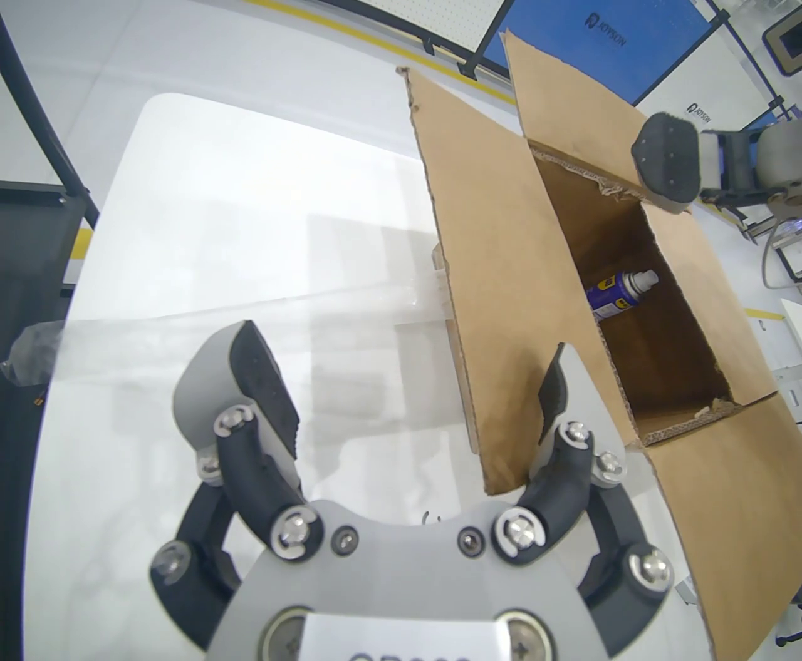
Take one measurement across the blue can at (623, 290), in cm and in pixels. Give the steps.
True span ≈ 4.1 cm
Edge pixels: (615, 274), (631, 306)
Span in the image = sqrt((631 - 615)^2 + (306 - 274)^2) = 36 px
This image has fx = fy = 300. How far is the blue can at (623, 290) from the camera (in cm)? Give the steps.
Depth = focal length * true span / span in the image = 300 * 4.1 / 36 = 34.2 cm
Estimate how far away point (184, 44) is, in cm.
111.3
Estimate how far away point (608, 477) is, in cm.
7.6
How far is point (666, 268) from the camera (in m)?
0.32
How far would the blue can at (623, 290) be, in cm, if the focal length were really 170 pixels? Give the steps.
Depth = focal length * true span / span in the image = 170 * 4.1 / 36 = 19.4 cm
